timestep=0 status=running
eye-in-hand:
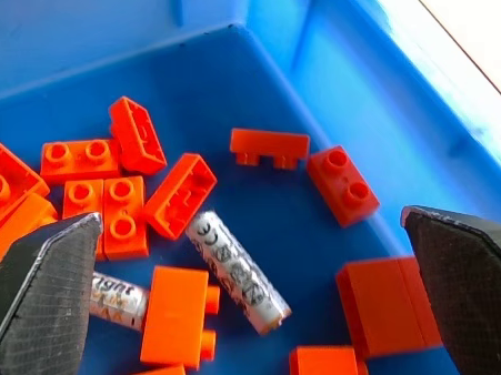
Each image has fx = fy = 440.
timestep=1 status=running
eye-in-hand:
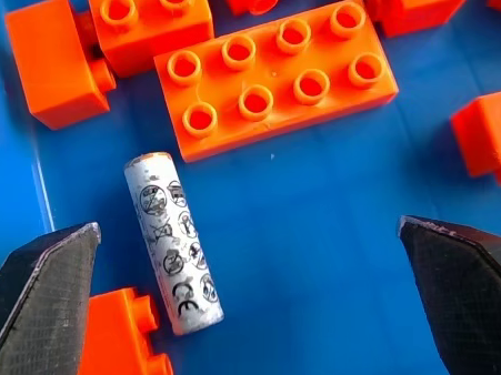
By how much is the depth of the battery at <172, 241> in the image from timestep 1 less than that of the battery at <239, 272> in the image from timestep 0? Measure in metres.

0.037 m.

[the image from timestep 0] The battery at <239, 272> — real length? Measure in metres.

0.046 m.

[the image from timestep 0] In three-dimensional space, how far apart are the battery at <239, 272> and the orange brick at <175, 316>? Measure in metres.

0.026 m.

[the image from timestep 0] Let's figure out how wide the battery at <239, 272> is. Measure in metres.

0.013 m.

